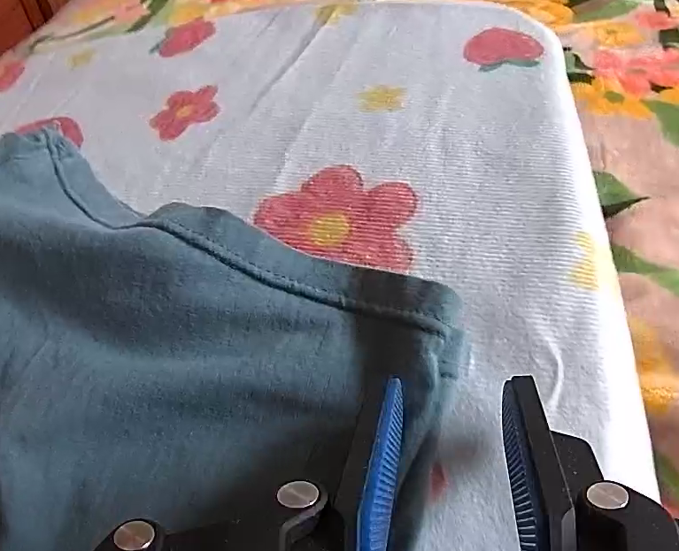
Compute the depth of pixel 643,39 in camera coordinates. Use m. A rough figure will do. Digits only.
Answer:
0.72
Estimate the camera's range to pixel 633,546. Use m. A rough figure will do. Digits only.
Answer:
0.06
How far would I have to move to get from pixel 266,535 to pixel 643,39 in a straight line (m)? A rough figure will do. Digits only.
Answer:
0.89
What's the additional depth of pixel 79,34 compared with pixel 287,348 (m)? A rough figure will do. Digits only.
Answer:
0.81
What's the depth to pixel 255,542 (m)? A rough figure will do. Digits only.
Answer:
0.07
Which one's nearer, pixel 223,353 or pixel 266,535?
Answer:
pixel 266,535
Pixel 287,348 to pixel 633,546, how far (m)? A rough figure will do. Digits only.
Answer:
0.12
What is the true 3D distance from pixel 223,353 to pixel 79,34 (m)? A rough figure will do. Digits only.
Answer:
1.06
